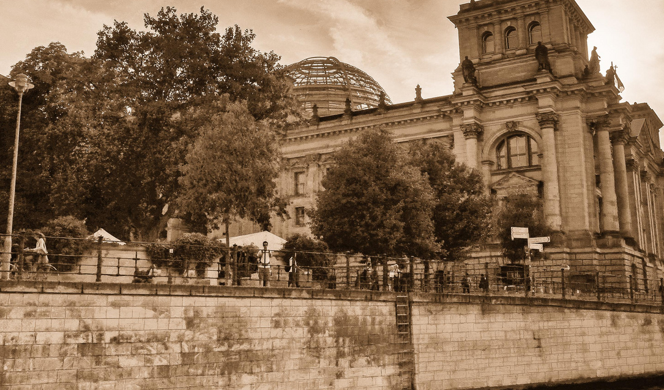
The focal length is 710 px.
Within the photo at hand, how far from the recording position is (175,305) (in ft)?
64.0

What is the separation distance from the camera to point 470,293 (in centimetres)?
2587

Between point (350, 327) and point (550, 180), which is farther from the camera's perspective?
point (550, 180)

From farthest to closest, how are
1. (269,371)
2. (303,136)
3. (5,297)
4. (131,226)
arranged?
(303,136) → (131,226) → (269,371) → (5,297)

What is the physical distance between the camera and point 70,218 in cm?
2445

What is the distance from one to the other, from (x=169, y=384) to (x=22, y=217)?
2116cm

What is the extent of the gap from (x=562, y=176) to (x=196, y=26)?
31.3 meters

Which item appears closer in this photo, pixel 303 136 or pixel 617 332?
pixel 617 332

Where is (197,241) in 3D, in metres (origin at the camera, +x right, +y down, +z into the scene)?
(-4.33, 1.48, 23.09)

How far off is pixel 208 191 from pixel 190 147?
3.03m

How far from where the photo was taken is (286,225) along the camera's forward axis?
206 ft

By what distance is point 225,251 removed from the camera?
76.1 feet

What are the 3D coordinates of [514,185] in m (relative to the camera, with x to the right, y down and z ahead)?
(13.61, -0.73, 53.73)

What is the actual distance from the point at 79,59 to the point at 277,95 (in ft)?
38.4

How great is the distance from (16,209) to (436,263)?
22052 millimetres

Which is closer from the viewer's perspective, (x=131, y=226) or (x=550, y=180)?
(x=131, y=226)

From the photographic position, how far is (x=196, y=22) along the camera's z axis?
33.6m

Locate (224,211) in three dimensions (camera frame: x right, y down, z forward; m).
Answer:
(-4.28, 0.63, 28.41)

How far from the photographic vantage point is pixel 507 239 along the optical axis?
42.5 m

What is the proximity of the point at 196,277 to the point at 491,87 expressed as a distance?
41.4m

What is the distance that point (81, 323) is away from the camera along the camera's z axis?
711 inches

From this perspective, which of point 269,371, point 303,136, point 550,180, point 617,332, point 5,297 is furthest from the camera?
point 303,136

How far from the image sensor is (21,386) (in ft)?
55.6
